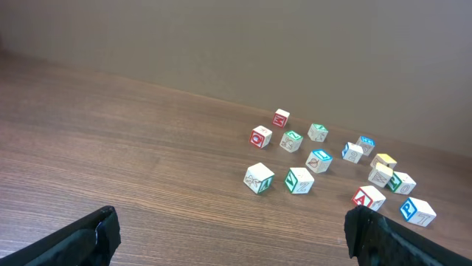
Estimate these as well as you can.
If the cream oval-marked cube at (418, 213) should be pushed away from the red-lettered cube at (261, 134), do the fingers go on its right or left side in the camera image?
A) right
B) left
B

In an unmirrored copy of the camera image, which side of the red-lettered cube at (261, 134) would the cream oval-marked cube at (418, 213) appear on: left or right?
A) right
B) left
A

